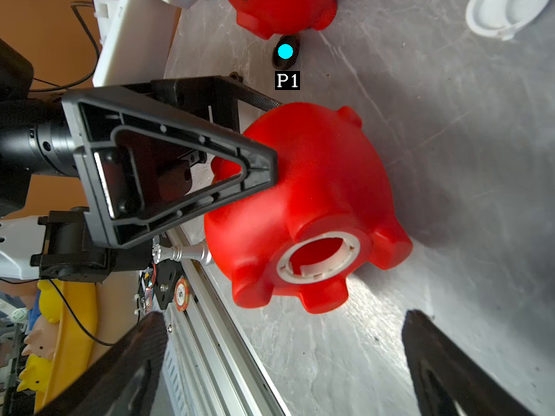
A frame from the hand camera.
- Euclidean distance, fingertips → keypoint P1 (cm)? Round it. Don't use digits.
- Twenty-five centimetres.
